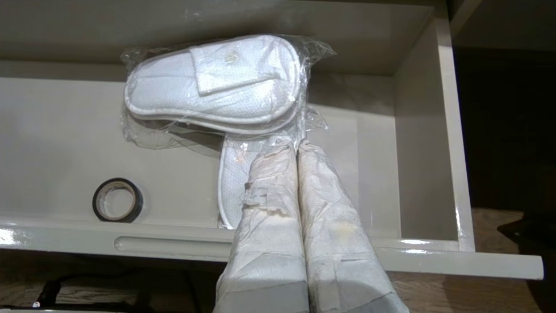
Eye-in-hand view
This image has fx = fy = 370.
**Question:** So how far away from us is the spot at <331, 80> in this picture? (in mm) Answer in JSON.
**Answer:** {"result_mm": 541}

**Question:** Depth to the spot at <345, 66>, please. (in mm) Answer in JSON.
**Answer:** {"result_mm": 535}

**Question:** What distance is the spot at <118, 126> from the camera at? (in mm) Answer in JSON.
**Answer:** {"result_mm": 493}

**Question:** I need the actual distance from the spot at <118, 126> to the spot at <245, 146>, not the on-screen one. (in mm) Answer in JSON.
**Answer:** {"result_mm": 184}

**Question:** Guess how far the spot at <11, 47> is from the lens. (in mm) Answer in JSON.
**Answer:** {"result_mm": 523}

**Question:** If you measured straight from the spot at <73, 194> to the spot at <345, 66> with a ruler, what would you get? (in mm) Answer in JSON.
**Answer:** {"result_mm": 409}

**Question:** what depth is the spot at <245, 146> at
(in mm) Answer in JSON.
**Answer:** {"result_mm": 455}

